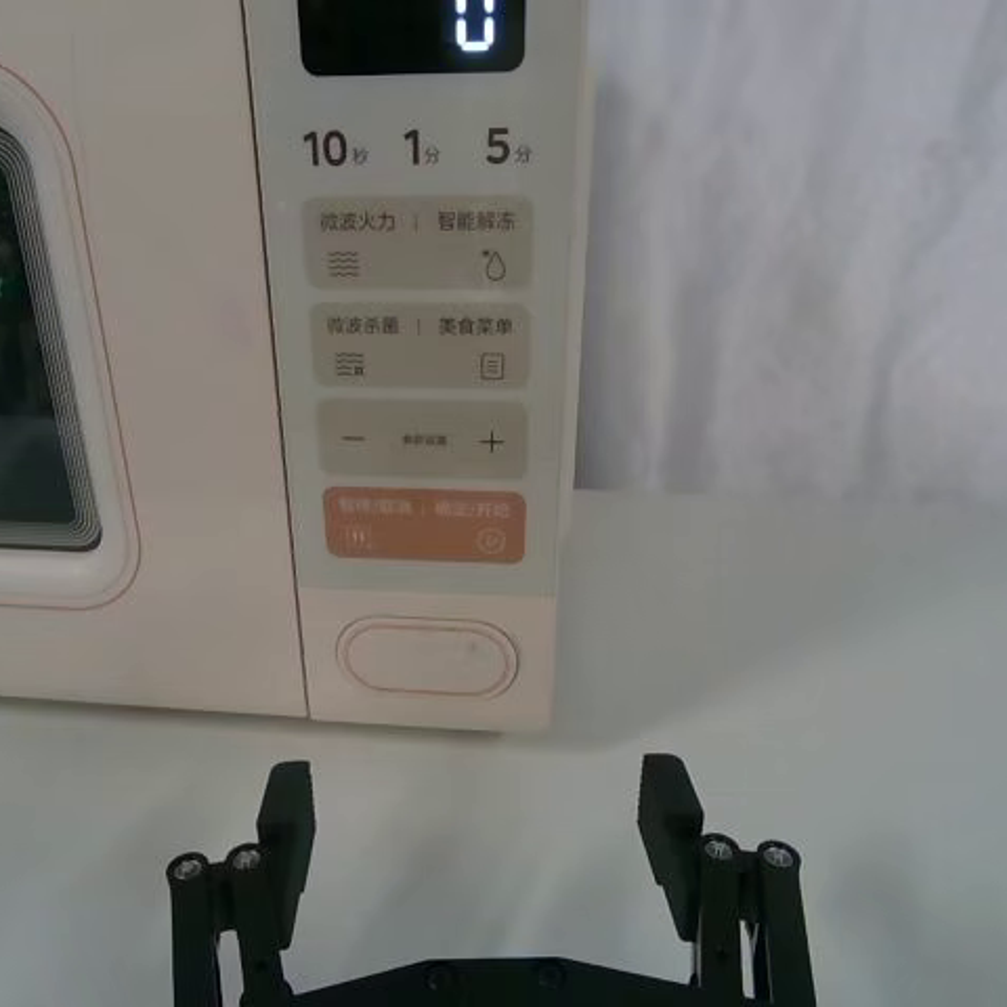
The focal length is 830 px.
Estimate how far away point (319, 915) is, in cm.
22.4
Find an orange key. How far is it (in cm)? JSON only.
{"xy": [424, 525], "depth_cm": 24.1}
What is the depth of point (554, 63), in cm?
18.9
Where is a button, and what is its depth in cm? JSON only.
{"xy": [424, 655], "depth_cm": 26.0}
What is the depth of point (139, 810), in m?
0.258
